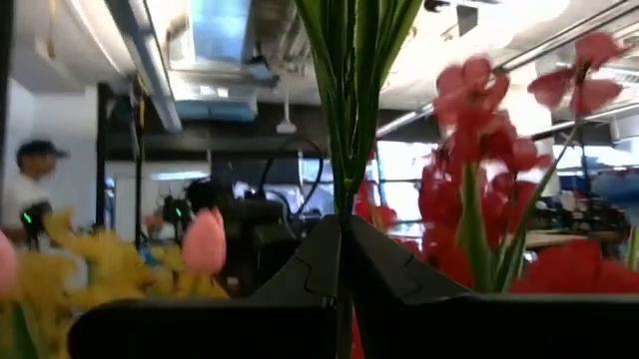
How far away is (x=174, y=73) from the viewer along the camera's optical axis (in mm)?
3316

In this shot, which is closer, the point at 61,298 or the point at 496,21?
the point at 61,298

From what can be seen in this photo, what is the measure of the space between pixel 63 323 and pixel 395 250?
0.224m

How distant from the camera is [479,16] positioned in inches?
99.24

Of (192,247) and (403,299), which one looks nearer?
(403,299)

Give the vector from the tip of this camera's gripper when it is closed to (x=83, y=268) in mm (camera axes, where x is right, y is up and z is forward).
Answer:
(-162, -41, 99)

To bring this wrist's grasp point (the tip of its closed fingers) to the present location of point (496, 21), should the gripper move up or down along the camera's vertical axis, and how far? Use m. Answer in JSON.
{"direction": "up", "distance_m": 1.288}

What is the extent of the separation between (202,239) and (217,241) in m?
0.010

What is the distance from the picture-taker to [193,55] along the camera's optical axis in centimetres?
315.2

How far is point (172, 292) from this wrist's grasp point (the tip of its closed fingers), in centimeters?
18.3

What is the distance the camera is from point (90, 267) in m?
0.208

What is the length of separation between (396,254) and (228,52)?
134.81 inches

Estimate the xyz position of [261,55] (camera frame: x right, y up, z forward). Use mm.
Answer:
(-595, 1278, 3408)

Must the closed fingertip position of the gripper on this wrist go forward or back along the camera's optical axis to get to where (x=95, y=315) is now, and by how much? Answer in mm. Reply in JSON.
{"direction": "back", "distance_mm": 76}

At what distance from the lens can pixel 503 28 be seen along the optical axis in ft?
8.990

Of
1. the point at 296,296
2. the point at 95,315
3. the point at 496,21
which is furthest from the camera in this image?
the point at 496,21

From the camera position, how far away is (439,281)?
0.209 ft

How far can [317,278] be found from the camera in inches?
2.54

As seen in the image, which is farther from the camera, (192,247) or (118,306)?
(192,247)

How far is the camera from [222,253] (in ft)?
0.772

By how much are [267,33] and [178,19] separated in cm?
80.9

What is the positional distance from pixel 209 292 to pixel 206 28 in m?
3.018

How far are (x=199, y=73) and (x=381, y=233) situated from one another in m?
3.706

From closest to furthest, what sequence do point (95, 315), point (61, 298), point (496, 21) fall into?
point (95, 315), point (61, 298), point (496, 21)

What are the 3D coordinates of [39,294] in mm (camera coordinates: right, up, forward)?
(-168, -72, 194)

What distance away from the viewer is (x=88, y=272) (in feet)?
0.678

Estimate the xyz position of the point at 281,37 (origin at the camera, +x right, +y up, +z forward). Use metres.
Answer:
(-0.364, 1.387, 3.218)
